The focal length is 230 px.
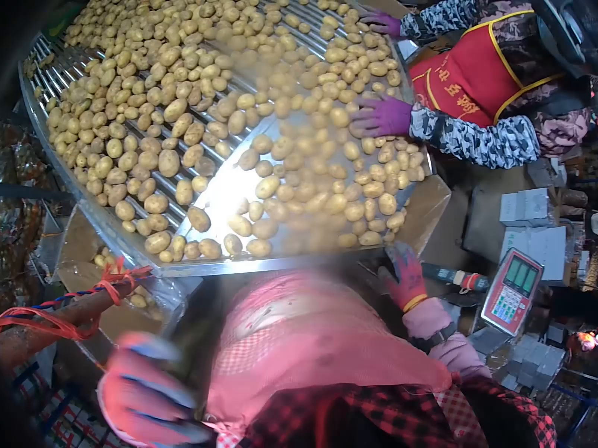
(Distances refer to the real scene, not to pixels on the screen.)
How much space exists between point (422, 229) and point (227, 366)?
2.641 ft

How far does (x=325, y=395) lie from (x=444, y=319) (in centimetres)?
34.1

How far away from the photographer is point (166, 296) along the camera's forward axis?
1.465ft

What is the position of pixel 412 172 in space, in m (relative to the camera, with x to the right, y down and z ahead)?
(0.310, -0.147, 0.570)

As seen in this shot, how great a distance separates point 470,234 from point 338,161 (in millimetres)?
1369

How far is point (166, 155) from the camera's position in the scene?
424 millimetres

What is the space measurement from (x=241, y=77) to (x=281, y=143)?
22.0 centimetres

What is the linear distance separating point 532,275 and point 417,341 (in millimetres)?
486

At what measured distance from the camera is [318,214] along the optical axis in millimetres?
507

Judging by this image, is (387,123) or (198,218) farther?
(387,123)

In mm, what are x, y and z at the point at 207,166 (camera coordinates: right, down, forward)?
(-194, -121, 449)

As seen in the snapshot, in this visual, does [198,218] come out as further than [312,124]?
No

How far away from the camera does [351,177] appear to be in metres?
0.554

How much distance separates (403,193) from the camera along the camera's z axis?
1.944ft

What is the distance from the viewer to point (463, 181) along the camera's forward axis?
4.750 ft

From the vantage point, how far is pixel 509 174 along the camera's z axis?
1.461 metres

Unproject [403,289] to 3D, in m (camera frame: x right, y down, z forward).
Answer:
(0.207, 0.130, 0.413)

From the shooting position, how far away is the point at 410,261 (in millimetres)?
461

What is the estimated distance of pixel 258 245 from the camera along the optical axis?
48.1cm

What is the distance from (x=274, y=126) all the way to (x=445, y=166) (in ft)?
4.880
